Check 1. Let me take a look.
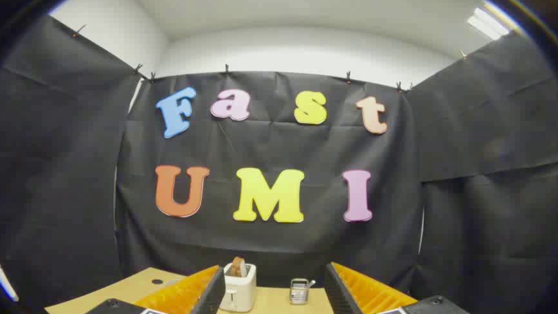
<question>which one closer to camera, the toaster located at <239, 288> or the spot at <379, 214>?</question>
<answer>The toaster located at <239, 288> is closest.</answer>
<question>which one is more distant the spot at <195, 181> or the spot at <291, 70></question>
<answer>The spot at <291, 70> is further away.</answer>
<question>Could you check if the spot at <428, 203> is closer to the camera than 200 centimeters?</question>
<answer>yes</answer>
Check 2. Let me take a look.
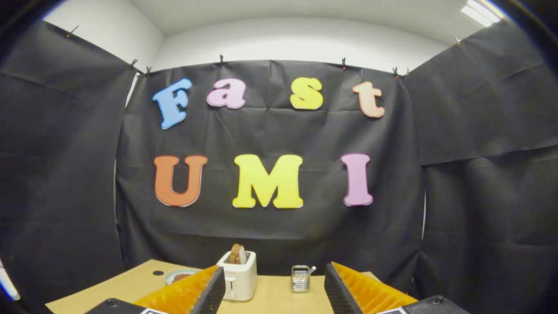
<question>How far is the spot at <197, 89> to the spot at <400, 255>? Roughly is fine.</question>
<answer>Somewhere around 160 centimeters.</answer>
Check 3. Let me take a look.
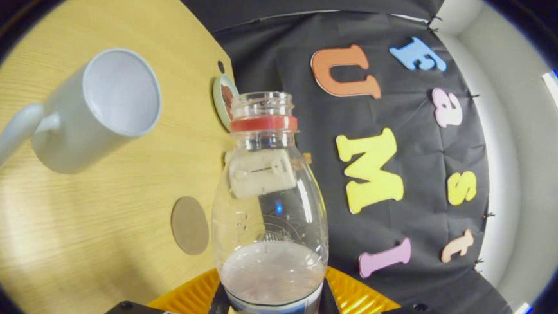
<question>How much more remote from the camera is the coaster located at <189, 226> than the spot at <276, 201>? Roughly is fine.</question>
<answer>by 20 centimeters</answer>
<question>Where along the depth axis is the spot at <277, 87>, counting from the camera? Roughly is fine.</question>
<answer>Its depth is about 80 centimeters.</answer>
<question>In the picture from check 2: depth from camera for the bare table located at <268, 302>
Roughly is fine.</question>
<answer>It's 51 centimeters away.</answer>
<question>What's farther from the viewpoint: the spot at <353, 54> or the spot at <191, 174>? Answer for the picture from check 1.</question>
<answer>It would be the spot at <353, 54>.</answer>
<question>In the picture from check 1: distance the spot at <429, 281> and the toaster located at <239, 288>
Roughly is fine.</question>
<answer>approx 98 centimeters</answer>
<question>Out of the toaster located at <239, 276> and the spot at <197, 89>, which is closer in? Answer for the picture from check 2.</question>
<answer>The toaster located at <239, 276> is the nearer one.</answer>
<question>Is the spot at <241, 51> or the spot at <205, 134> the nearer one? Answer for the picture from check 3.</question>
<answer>Should be the spot at <205, 134>.</answer>
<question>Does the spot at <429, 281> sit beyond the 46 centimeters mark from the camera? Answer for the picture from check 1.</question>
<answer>yes</answer>
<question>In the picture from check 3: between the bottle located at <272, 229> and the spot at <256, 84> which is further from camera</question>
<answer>The spot at <256, 84> is farther.</answer>
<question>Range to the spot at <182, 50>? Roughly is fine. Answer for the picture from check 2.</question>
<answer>149 centimeters from the camera.</answer>
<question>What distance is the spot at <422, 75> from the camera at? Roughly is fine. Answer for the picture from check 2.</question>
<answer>Depth: 99 centimeters.</answer>
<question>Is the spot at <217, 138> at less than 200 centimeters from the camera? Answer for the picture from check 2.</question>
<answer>yes</answer>
